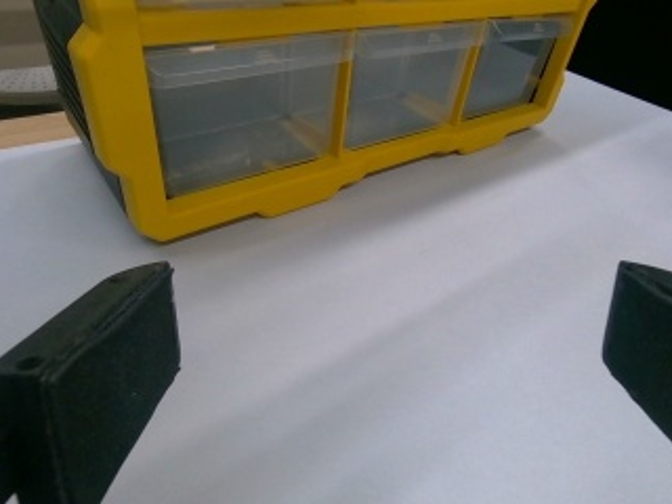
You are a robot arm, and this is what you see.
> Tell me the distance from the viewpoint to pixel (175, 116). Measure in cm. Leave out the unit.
22.9
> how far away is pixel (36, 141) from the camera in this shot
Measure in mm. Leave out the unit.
361
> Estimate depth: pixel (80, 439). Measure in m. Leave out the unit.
0.063
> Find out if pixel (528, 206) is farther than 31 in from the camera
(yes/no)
no
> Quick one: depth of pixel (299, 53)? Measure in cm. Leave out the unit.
24.0
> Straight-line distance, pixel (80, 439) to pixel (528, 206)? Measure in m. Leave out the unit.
0.334
